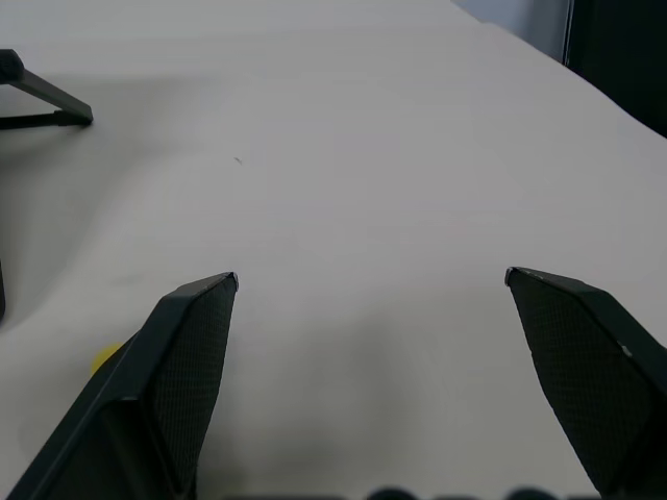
sensor-to-surface at (164, 427) distance (cm): 6
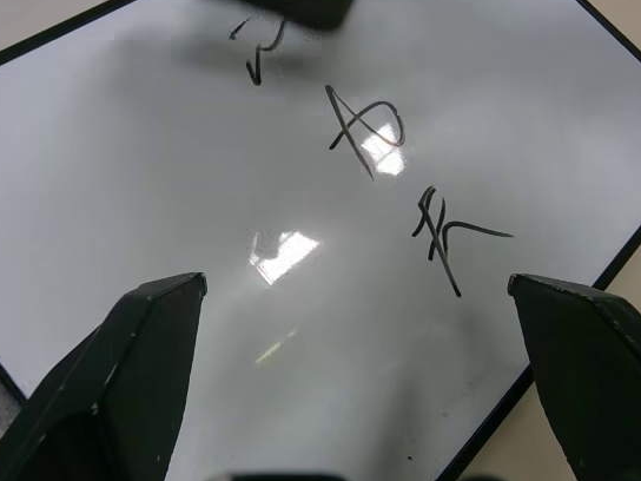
sensor-to-surface at (14, 380) distance (cm): 13
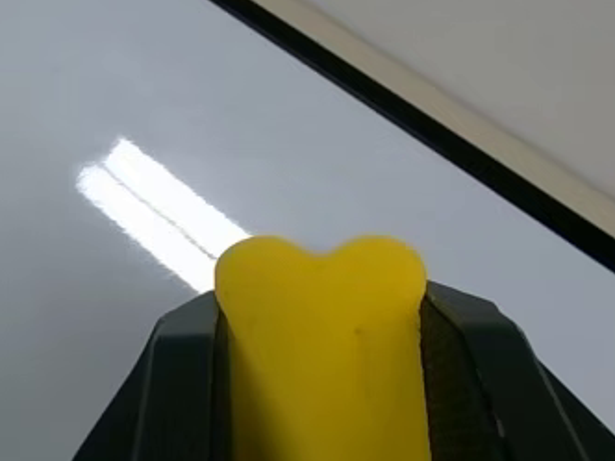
sensor-to-surface at (226, 450) distance (cm): 7
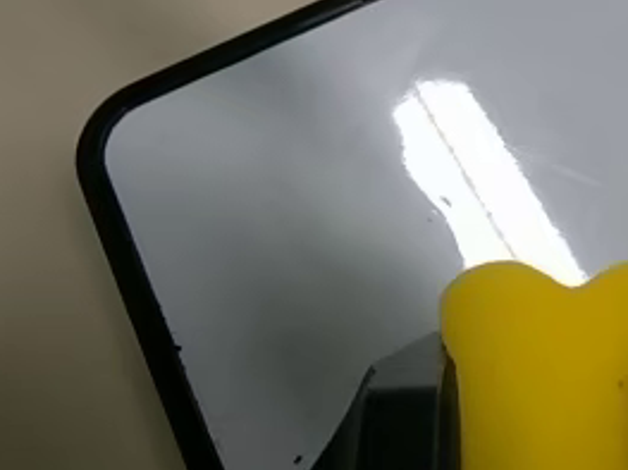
sensor-to-surface at (395, 359) distance (cm): 9
